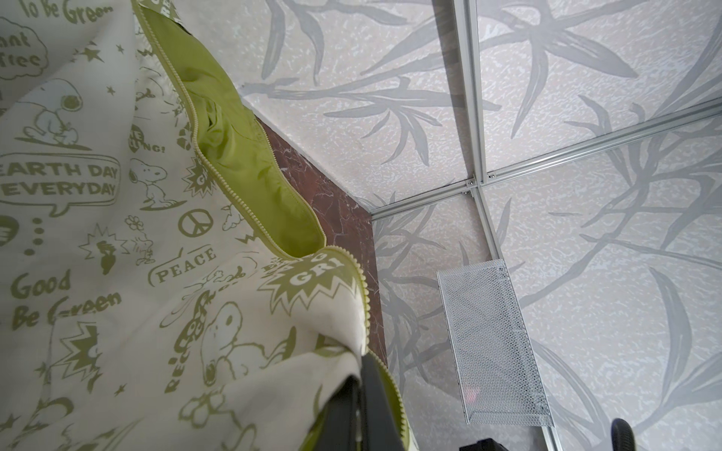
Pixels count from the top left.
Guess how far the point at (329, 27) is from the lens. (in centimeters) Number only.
40.2

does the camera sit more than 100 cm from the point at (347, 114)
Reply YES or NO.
NO

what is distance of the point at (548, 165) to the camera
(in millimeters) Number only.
762

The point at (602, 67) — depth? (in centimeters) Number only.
51.1

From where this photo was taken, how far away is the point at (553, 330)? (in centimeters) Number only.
65.6

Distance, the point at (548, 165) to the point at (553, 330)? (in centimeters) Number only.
43.9

